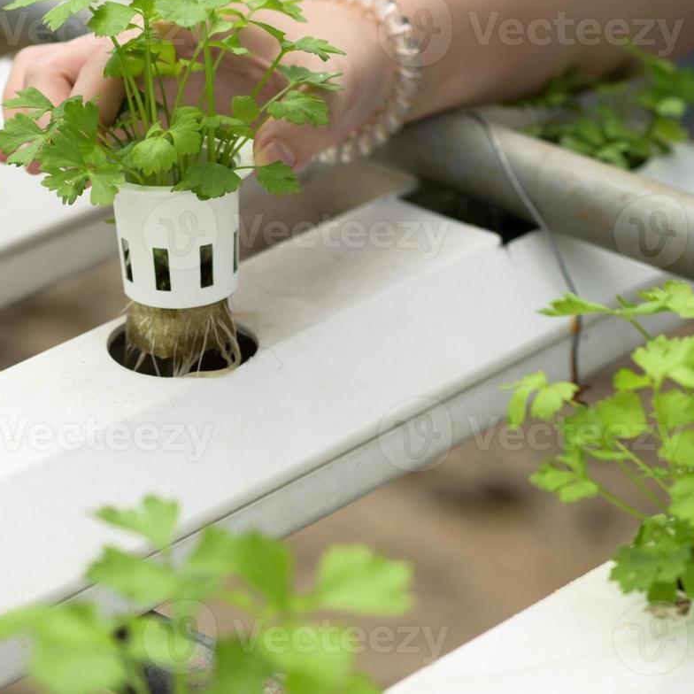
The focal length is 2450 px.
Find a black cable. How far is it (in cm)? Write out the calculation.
Position in the image: (543, 228)
Edge pixels: (476, 111), (581, 382)
Size in pixels = √((581 − 476)² + (382 − 111)²) = 291 px
True size ≈ 12.0 cm
Distance from the camera = focal length × true size / size in pixels = 2450 × 12.0 / 291 = 101.0 cm
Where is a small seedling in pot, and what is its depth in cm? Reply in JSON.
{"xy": [173, 133], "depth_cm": 86.2}
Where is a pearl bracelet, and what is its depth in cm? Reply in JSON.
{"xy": [393, 44], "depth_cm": 101.2}
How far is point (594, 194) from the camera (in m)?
0.985
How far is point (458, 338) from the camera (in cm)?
95.7
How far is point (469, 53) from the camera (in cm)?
105.2
